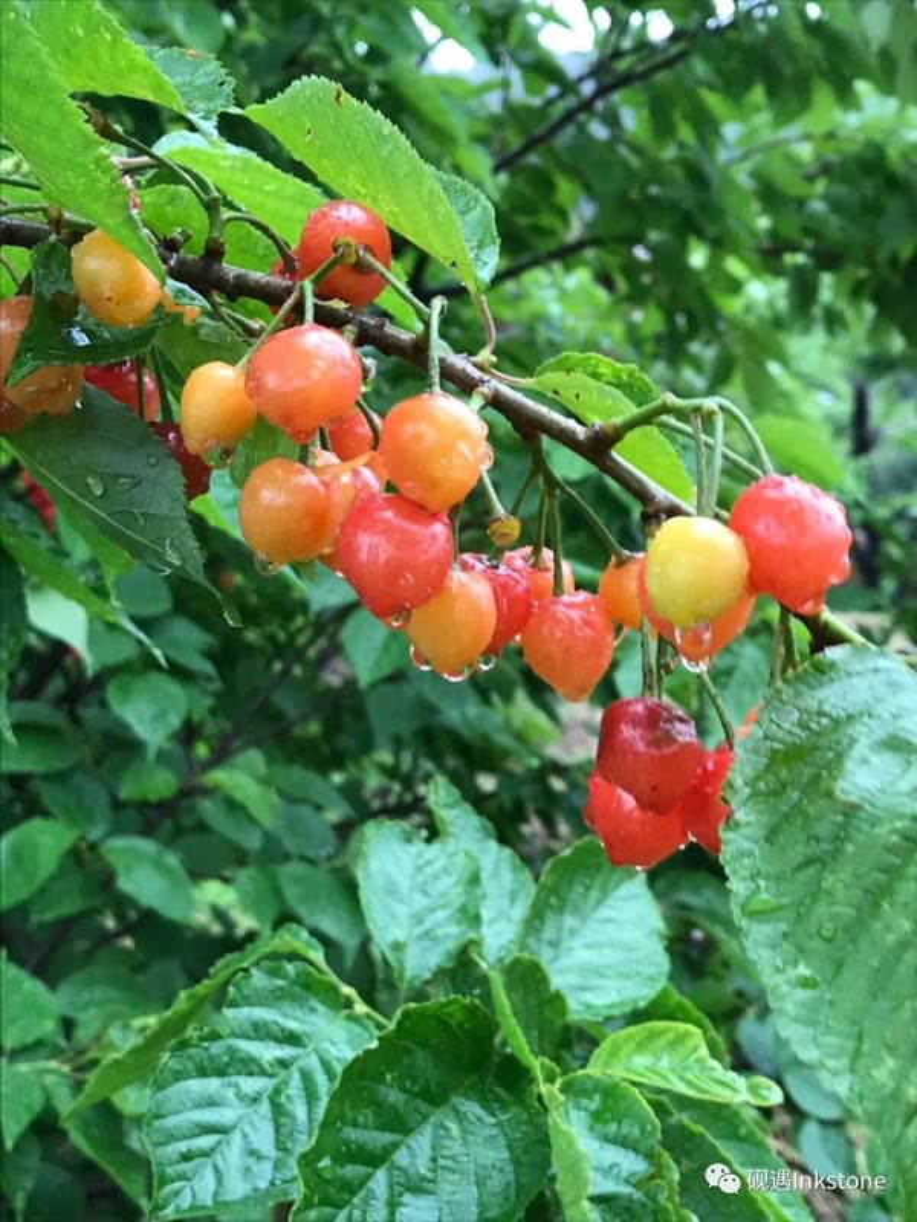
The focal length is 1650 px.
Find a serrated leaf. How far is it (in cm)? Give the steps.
Position in the image: (187, 1015)
Opposite edges: (71, 1109), (300, 929)
Apparent size = √((300 − 71)² + (1109 − 929)²) = 291 px
Physical size ≈ 5.2 cm
Depth = focal length × physical size ÷ apparent size = 1650 × 5.2 ÷ 291 = 29.5 cm
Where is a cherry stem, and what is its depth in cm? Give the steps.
Position in the image: (434, 341)
Opposite edges: (431, 390), (436, 297)
Apparent size = √((436 − 431)² + (390 − 297)²) = 93 px
Physical size ≈ 1.2 cm
Depth = focal length × physical size ÷ apparent size = 1650 × 1.2 ÷ 93 = 21.3 cm
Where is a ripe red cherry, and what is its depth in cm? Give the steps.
Position in the image: (793, 539)
Opposite edges: (764, 477), (821, 605)
Apparent size = √((821 − 764)² + (605 − 477)²) = 140 px
Physical size ≈ 1.7 cm
Depth = focal length × physical size ÷ apparent size = 1650 × 1.7 ÷ 140 = 20.0 cm
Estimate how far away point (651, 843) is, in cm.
23.4
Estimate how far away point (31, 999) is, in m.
0.386
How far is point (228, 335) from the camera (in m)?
0.233
